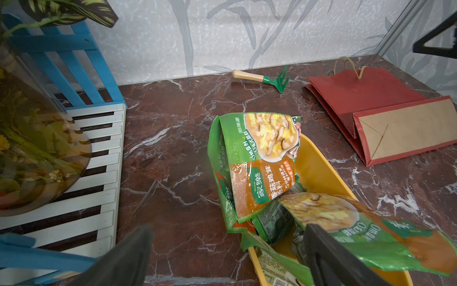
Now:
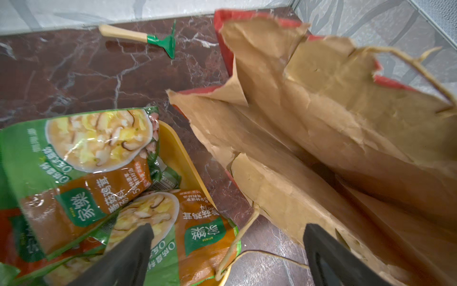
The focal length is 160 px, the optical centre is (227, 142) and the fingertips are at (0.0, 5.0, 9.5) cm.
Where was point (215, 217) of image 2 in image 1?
[399, 218]
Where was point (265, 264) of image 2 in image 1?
out of view
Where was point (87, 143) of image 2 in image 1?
[266, 133]
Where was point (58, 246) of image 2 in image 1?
[244, 214]
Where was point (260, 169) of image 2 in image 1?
out of view
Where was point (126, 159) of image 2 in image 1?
[279, 156]
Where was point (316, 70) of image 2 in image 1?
out of view
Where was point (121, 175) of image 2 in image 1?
[277, 168]
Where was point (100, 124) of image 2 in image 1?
[272, 121]
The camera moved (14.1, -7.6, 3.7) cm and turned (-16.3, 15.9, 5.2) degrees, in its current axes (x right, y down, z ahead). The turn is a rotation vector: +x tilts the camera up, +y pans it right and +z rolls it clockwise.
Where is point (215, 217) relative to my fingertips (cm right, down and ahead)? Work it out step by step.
In image 1: (399, 218)
Lens distortion: small
With the camera's turn undone = (399, 218) rotated by (16.3, -15.9, -5.2) degrees = (319, 148)
Shift in x = 319 - 215 = 104 px
Pixels from centre = 319 - 227 = 92 px
Depth = (focal length * move right - pixels from centre * move ahead) / shift = (160 * 14.1 - 92 * 3.7) / 104 = (2256 - 340.4) / 104 = 1915.6 / 104 = 18.4 cm
Right of the camera: about -1.4 cm
Down from the camera: about 8.1 cm
From the fingertips = (right, down, depth) - fingertips = (-1.4, 8.1, 18.4) - (0.0, 5.0, 9.5) = (-1.4, 3.1, 8.9) cm
If I closed now, would that point be between the fingertips? no
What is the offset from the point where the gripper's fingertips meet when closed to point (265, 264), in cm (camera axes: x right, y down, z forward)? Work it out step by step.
In image 1: out of view, so can't triangulate
Estimated depth: about 27.8 cm
Right of the camera: about 6.6 cm
Down from the camera: about 19.9 cm
From the fingertips = (right, down, depth) - fingertips = (6.6, 19.9, 27.8) - (0.0, 5.0, 9.5) = (6.6, 14.9, 18.3) cm
If I closed now, would that point be between the fingertips? no
